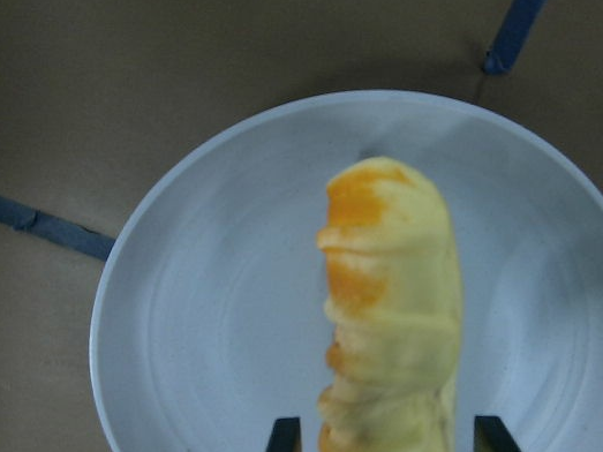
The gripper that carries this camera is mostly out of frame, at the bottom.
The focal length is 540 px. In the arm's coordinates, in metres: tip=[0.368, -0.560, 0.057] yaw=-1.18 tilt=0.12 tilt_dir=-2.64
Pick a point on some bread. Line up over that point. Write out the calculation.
Bread: pixel (386, 238)
Spot straight below the gripper: (386, 445)
Error right in the image ≈ 0.002 m
Error up in the image ≈ 0.062 m
Image right, in the arm's axes = (cos(yaw), sin(yaw)) = (cos(-1.18), sin(-1.18)) = (0.381, -0.925)
Image up, in the arm's axes = (-sin(yaw), cos(yaw)) = (0.925, 0.381)
Move = error right × image right + error up × image up = 0.002 × (0.381, -0.925) + 0.062 × (0.925, 0.381) = (0.058, 0.022) m
Goal = tip + move = (0.368, -0.560) + (0.058, 0.022) = (0.426, -0.538) m
Length of the move = √(0.058² + 0.022²) = 0.062 m
Lined up to begin with (within 0.02 m)? 0.062 ≥ 0.02, so no
